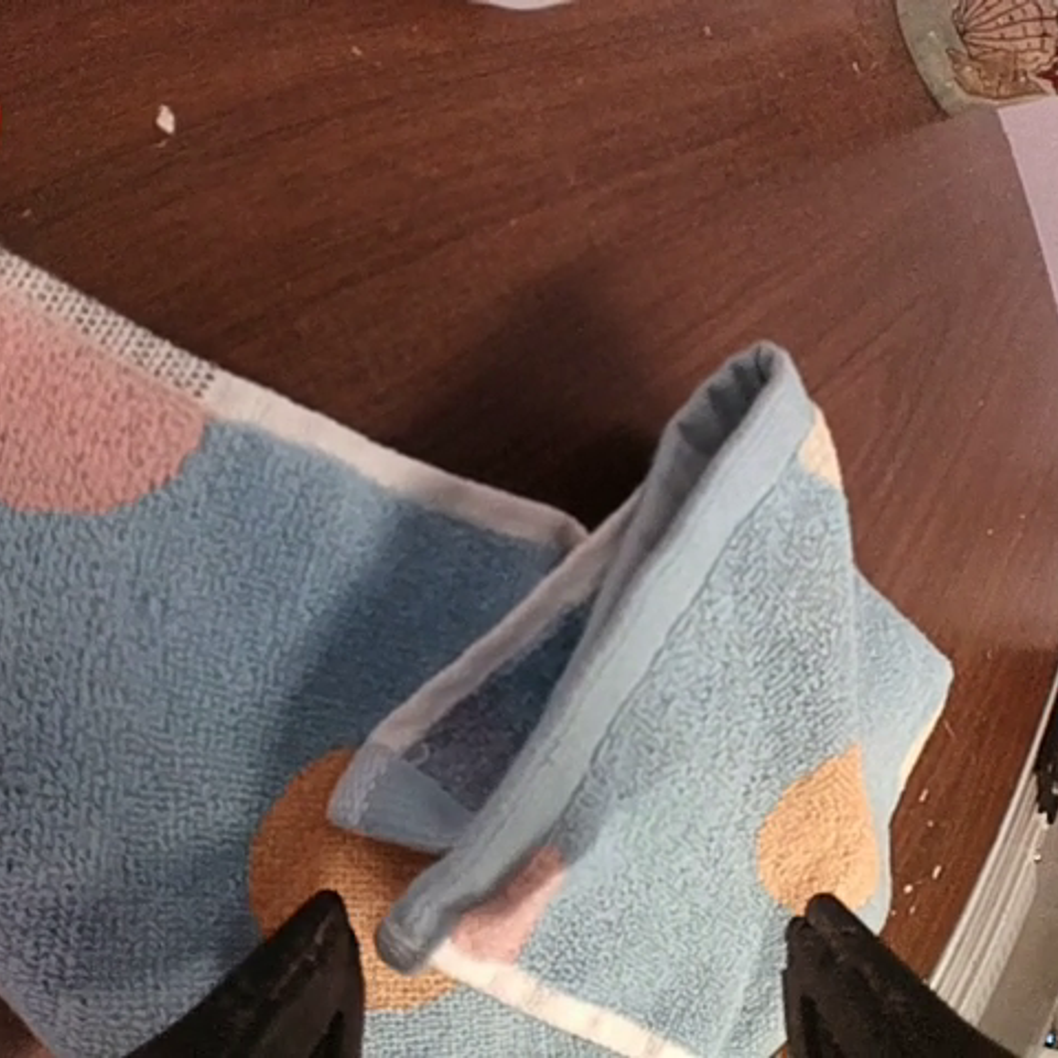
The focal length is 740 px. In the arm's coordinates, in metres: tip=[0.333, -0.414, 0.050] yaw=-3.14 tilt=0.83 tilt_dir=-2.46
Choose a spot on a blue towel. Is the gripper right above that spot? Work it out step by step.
Blue towel: pixel (159, 611)
Where the gripper would land: (527, 909)
Error right in the picture ≈ -0.048 m
Error up in the picture ≈ 0.044 m
Picture right, in the arm's axes = (cos(yaw), sin(yaw)) = (cos(-3.14), sin(-3.14)) = (-1.000, -0.002)
Picture up, in the arm's axes = (-sin(yaw), cos(yaw)) = (0.002, -1.000)
Move = error right × picture right + error up × picture up = -0.048 × (-1.000, -0.002) + 0.044 × (0.002, -1.000) = (0.048, -0.044) m
Goal = tip + move = (0.333, -0.414) + (0.048, -0.044) = (0.381, -0.458) m
Distance to move = √(0.048² + (-0.044)²) = 0.065 m
Lined up (within 0.02 m)? 0.065 ≥ 0.02, so no
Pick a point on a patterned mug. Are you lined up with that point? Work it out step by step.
Patterned mug: pixel (986, 54)
Where the gripper would land: (527, 909)
Error right in the picture ≈ 0.245 m
Error up in the picture ≈ 0.300 m
Picture right, in the arm's axes = (cos(yaw), sin(yaw)) = (cos(-3.14), sin(-3.14)) = (-1.000, -0.002)
Picture up, in the arm's axes = (-sin(yaw), cos(yaw)) = (0.002, -1.000)
Move = error right × picture right + error up × picture up = 0.245 × (-1.000, -0.002) + 0.300 × (0.002, -1.000) = (-0.244, -0.300) m
Goal = tip + move = (0.333, -0.414) + (-0.244, -0.300) = (0.089, -0.714) m
Distance to move = √((-0.244)² + (-0.300)²) = 0.387 m
Lined up (within 0.02 m)? 0.387 ≥ 0.02, so no
